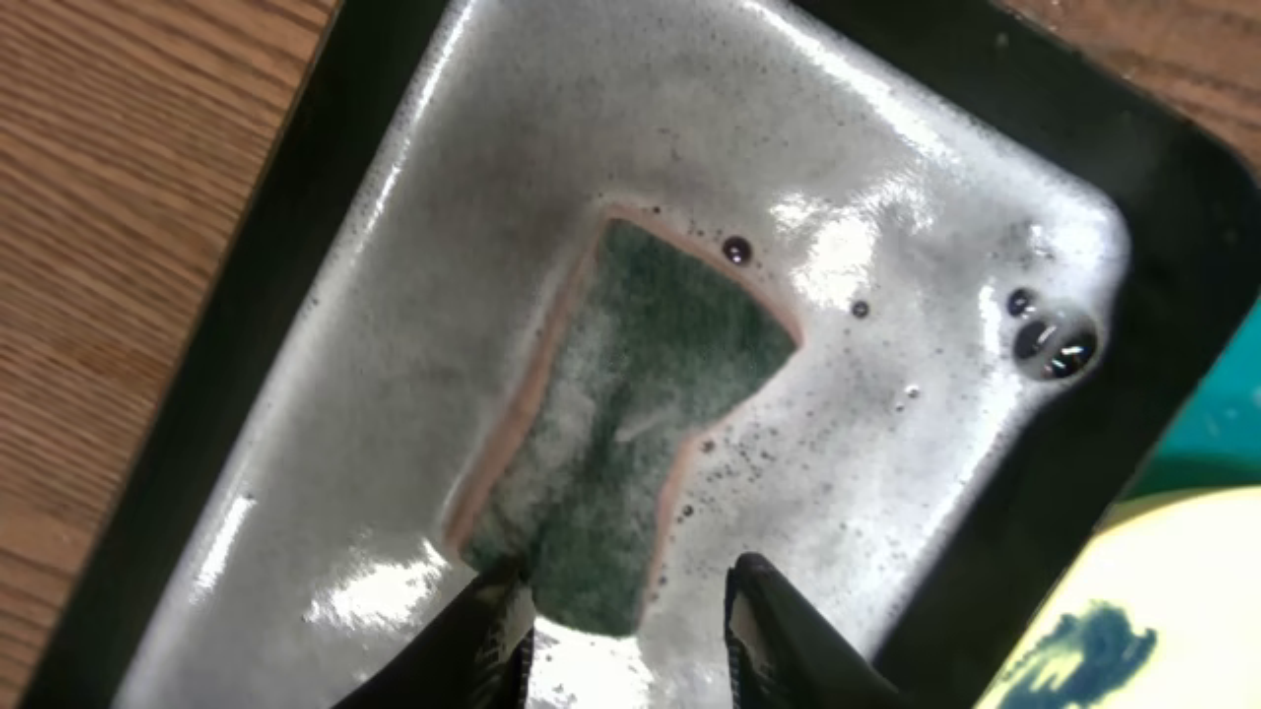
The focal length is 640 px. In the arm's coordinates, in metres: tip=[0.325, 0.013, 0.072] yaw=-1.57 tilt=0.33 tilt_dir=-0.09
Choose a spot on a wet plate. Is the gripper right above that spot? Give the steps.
Wet plate: at (992, 223)
Going straight down, the gripper lands at: (621, 468)
Error right in the picture ~ 0.091 m
Error up in the picture ~ 0.060 m
Picture right, in the arm's axes = (cos(yaw), sin(yaw)) = (cos(-1.57), sin(-1.57)) = (0.001, -1.000)
Picture up, in the arm's axes = (-sin(yaw), cos(yaw)) = (1.000, 0.001)
Move = error right * picture right + error up * picture up = 0.091 * (0.001, -1.000) + 0.060 * (1.000, 0.001) = (0.060, -0.091) m
Target = tip + move = (0.325, 0.013) + (0.060, -0.091) = (0.385, -0.078) m
Length of the move = sqrt(0.060**2 + (-0.091)**2) = 0.109 m
Lined up (within 0.02 m)? 0.109 >= 0.02, so no
